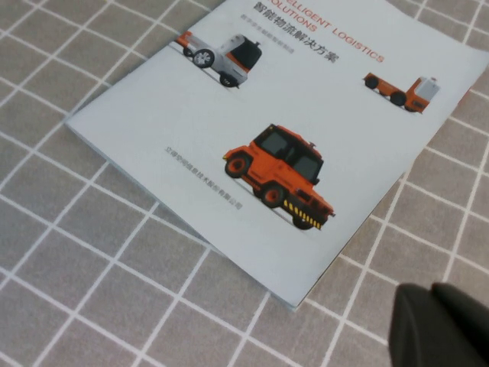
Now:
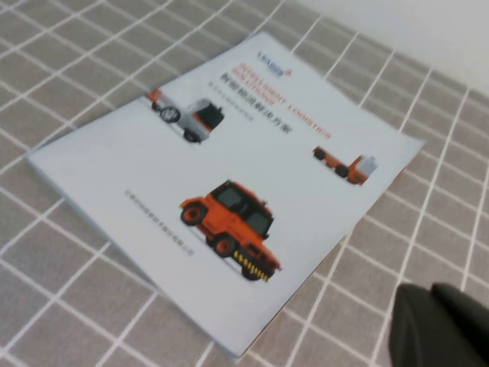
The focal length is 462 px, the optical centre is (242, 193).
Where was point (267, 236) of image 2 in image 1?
[317, 181]
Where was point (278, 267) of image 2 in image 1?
[331, 213]
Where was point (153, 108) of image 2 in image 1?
[184, 53]
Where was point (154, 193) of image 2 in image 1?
[196, 146]
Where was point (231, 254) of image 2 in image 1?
[281, 204]
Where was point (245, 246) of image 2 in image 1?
[295, 194]
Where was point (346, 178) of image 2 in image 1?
[403, 106]
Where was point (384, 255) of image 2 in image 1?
[448, 188]
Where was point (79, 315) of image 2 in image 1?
[137, 277]
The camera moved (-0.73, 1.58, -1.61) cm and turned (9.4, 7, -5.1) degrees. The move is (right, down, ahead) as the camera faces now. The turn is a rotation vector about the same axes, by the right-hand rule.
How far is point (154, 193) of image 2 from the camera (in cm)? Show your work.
Same point in image 1: (196, 146)
Lens distortion: small
Without the rotation = (196, 146) rotated by (-9.4, -7, 5.1) degrees = (139, 215)
Shift in y = 215 - 193 = 22 px
Pixels from centre = 215 - 193 = 22 px
Depth = (focal length * move down - pixels from centre * move ahead) / shift = (462 * 1.58 - 22 * (-1.61)) / 22 = (729.96 - (-35.42)) / 22 = 765.38 / 22 = 34.8 cm
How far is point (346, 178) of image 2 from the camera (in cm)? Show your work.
Same point in image 1: (403, 106)
Lens distortion: small
Without the rotation = (403, 106) rotated by (-9.4, -7, 5.1) degrees = (344, 196)
Shift in y = 196 - 178 = 18 px
Pixels from centre = 196 - 193 = 3 px
Depth = (focal length * move down - pixels from centre * move ahead) / shift = (462 * 1.58 - 3 * (-1.61)) / 18 = (729.96 - (-4.83)) / 18 = 734.79 / 18 = 40.8 cm
